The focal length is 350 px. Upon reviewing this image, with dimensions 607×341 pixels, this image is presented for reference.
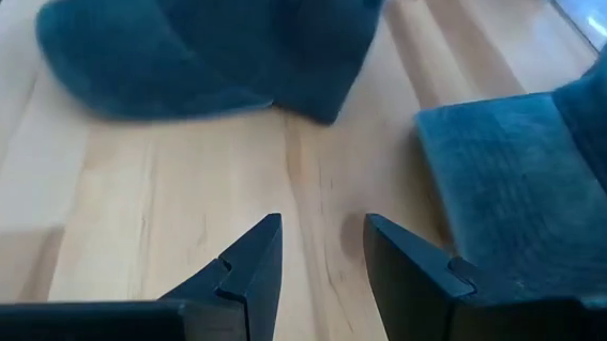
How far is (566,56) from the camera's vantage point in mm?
290

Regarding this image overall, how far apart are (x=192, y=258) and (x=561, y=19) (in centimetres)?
37.1

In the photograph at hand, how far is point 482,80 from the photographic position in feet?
0.871

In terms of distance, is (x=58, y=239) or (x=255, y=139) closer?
(x=58, y=239)

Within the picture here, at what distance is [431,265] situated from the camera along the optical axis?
7.2 cm

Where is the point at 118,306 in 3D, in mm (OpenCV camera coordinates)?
(-19, 14, 35)

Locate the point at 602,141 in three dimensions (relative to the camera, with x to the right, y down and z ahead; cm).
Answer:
(14.1, -1.4, 16.6)

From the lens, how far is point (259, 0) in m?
0.189

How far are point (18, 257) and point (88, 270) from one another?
0.037 m

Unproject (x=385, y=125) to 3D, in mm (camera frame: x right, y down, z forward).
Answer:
(55, -30, 235)

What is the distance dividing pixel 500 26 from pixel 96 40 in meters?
0.318

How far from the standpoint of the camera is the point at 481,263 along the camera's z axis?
163mm

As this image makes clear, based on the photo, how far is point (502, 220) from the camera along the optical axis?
0.160m

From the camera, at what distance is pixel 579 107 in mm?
183

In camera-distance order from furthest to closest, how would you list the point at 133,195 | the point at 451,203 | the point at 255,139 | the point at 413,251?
the point at 255,139
the point at 133,195
the point at 451,203
the point at 413,251

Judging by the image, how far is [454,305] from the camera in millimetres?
59

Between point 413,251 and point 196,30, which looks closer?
point 413,251

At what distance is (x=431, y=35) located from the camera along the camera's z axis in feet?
0.955

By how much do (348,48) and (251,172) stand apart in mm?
91

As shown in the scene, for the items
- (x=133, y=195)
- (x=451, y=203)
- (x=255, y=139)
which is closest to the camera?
(x=451, y=203)

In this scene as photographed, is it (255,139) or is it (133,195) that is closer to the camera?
(133,195)

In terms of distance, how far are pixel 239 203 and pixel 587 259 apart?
0.171m

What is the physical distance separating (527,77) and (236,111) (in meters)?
0.225
